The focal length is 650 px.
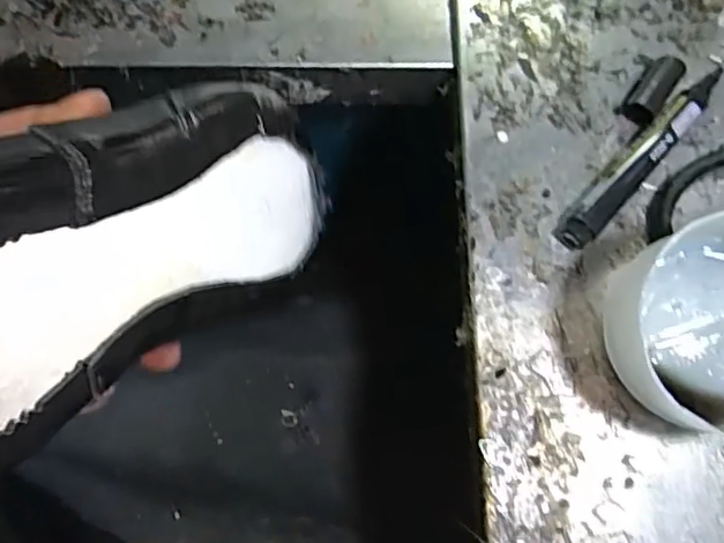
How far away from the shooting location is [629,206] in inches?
13.21

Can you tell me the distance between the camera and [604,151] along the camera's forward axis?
0.343 metres

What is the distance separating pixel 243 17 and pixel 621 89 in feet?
0.696

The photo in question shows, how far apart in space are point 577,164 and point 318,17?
0.539 ft

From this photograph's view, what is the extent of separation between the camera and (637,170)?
12.89 inches

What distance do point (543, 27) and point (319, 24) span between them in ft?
0.408

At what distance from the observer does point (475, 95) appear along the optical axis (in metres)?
0.349

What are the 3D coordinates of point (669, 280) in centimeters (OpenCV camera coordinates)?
(14.9, 0.4, 32.1)

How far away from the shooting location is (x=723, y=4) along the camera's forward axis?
0.371m

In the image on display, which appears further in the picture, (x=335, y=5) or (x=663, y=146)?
(x=335, y=5)

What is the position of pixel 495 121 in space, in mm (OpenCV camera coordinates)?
(71, -79, 345)

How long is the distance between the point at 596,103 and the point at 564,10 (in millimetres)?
58

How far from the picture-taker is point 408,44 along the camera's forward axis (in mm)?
363

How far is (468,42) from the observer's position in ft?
1.175

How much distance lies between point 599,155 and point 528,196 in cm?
4.5

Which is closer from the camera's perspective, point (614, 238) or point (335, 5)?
point (614, 238)

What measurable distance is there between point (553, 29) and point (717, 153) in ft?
0.354

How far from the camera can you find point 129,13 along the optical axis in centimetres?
36.0

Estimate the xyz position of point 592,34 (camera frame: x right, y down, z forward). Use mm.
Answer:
(127, -131, 362)

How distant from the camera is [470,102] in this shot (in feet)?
1.142
